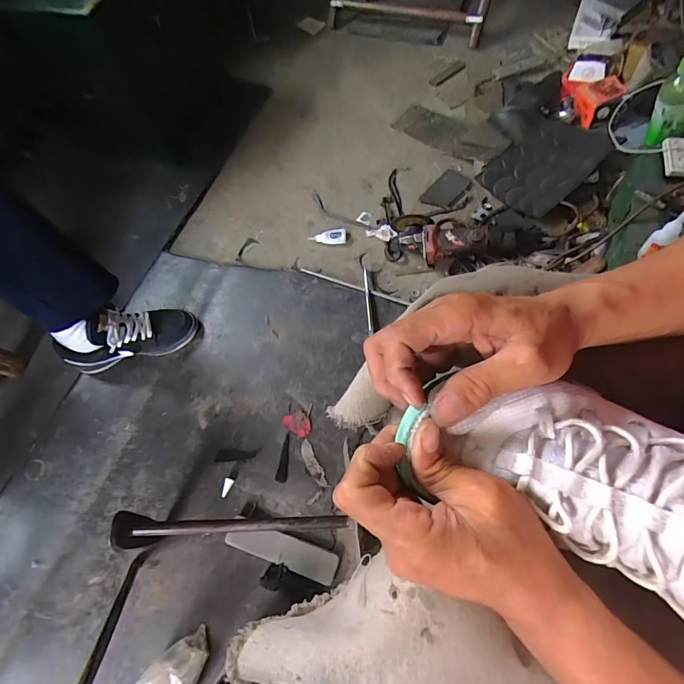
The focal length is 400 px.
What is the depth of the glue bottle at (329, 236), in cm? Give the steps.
Opposite edges: (308, 239), (347, 234)
Physical size ≈ 8.8 cm
Size in pixels = √((347 - 308)² + (239 - 234)²) = 39 px
Depth = focal length × physical size / size in pixels = 400 × 8.8 / 39 = 90.3 cm
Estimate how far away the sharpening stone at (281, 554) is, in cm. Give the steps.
Opposite edges: (227, 533), (334, 577)
Physical size ≈ 19.5 cm
Size in pixels = √((334 - 227)² + (577 - 533)²) = 116 px
Depth = focal length × physical size / size in pixels = 400 × 19.5 / 116 = 67.2 cm
